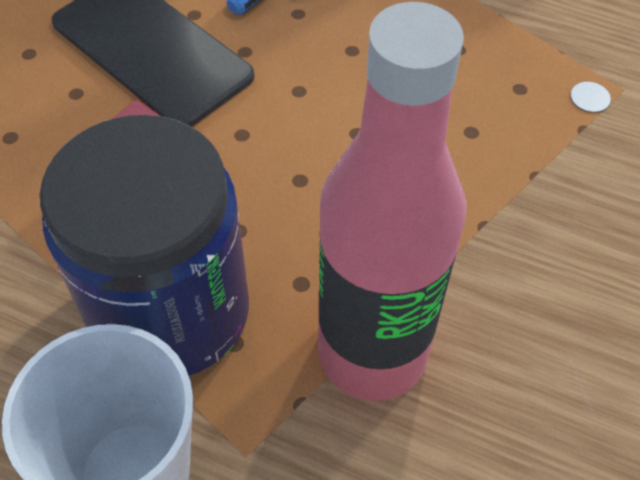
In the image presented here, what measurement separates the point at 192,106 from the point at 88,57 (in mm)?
92

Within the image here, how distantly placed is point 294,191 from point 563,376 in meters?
0.19

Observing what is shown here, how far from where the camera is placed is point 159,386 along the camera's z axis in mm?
403

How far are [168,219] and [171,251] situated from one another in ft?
0.05

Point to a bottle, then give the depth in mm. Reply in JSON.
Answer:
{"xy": [392, 210], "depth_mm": 322}

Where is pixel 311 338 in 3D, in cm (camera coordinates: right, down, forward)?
(-0.5, 5.4, 47.3)

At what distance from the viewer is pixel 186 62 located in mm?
573

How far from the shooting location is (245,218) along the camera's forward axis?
1.692 feet

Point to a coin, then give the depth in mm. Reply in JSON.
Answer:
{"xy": [590, 97], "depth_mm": 568}

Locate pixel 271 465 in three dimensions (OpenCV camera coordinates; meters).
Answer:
(-0.024, 0.114, 0.435)

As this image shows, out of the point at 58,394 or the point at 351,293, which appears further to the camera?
the point at 58,394

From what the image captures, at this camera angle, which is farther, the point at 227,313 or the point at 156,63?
the point at 156,63

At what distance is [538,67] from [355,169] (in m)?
0.31

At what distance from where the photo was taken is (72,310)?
48.2 centimetres

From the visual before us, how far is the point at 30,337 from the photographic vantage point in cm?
47.2

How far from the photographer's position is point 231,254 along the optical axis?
0.40 m

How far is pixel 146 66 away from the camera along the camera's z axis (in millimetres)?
571

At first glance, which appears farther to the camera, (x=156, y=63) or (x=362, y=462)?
(x=156, y=63)

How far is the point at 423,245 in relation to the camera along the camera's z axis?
0.33 metres
